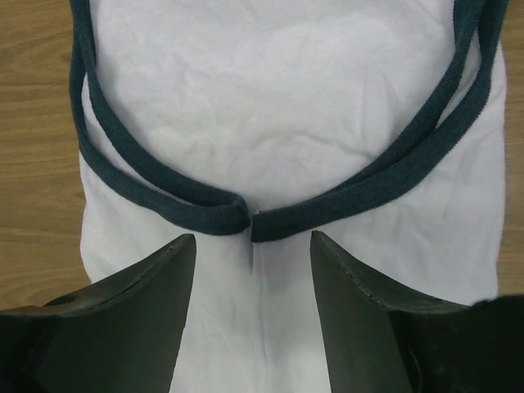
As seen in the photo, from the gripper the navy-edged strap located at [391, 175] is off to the right.
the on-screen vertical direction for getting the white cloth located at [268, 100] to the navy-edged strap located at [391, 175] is down
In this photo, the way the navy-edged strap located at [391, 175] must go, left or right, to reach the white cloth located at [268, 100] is left.
